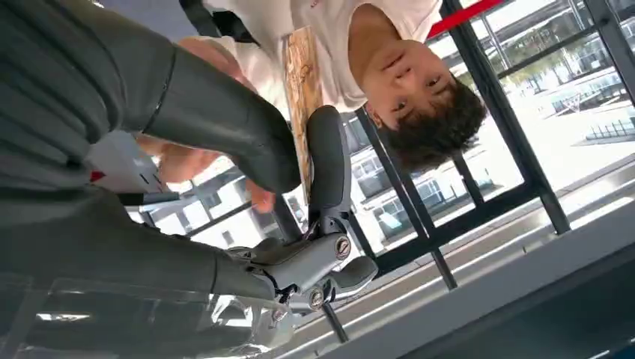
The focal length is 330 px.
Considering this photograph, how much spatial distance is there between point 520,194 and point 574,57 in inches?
66.30

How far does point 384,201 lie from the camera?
378.4 cm

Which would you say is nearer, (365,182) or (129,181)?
(129,181)

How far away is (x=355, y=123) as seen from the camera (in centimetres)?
371.0

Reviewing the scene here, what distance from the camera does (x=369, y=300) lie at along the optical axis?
383.6 centimetres

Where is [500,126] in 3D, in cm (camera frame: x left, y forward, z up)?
(-212.3, 374.5, 64.2)

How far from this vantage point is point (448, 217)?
3791mm

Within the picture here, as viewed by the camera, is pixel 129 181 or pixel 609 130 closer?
pixel 129 181

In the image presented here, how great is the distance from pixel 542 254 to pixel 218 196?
352.6 centimetres

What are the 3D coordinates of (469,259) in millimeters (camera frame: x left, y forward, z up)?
(-1805, 3835, -922)

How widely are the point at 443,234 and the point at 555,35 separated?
8.550 feet

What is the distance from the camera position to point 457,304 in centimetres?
331.1

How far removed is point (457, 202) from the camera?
12.401 feet

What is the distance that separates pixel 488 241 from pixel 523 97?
5.710ft

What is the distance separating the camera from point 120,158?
1.077m

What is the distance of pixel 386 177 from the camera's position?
376.0cm

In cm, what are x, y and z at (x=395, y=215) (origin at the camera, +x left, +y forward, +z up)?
(-90.0, 379.2, -39.8)

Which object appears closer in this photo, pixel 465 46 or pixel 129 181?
pixel 129 181

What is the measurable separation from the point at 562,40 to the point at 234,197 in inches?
165.03

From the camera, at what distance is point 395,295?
383.4 centimetres

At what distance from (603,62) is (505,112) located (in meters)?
1.270
